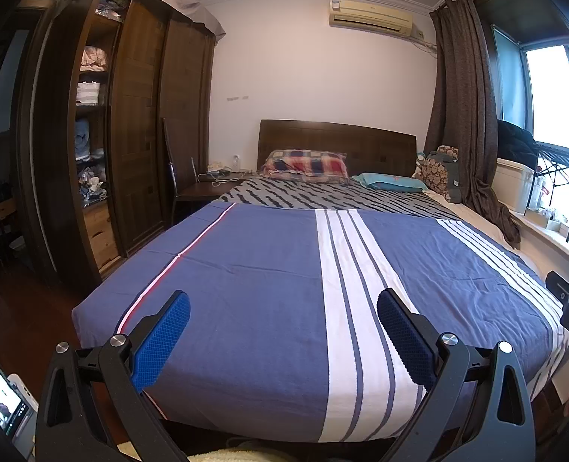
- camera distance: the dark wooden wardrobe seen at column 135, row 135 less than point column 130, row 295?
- Nope.
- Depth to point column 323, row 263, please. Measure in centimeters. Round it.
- Roughly 61 centimeters.
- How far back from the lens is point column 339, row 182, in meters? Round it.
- 1.64 meters, roughly.
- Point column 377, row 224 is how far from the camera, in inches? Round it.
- That's 35 inches.
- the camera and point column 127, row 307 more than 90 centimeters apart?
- Nope.
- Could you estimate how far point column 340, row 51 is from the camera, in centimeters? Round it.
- Close to 164 centimeters.
